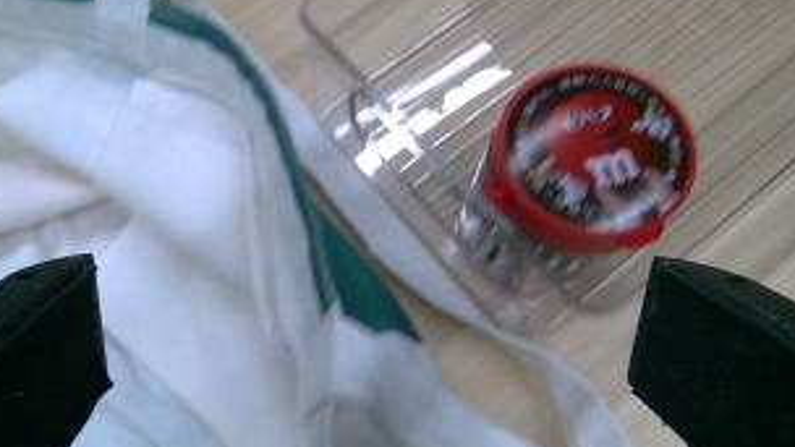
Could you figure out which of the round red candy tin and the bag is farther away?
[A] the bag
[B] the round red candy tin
[A]
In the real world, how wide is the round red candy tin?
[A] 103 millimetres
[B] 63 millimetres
[B]
